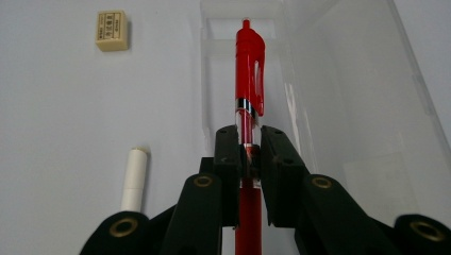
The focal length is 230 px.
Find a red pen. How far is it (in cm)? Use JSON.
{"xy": [249, 40], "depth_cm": 10.6}
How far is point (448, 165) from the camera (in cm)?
17.9
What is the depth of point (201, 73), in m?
0.196
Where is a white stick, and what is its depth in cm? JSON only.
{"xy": [135, 173], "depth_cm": 15.7}
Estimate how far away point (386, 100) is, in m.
0.195
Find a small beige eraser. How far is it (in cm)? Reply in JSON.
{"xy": [112, 18], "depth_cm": 19.5}
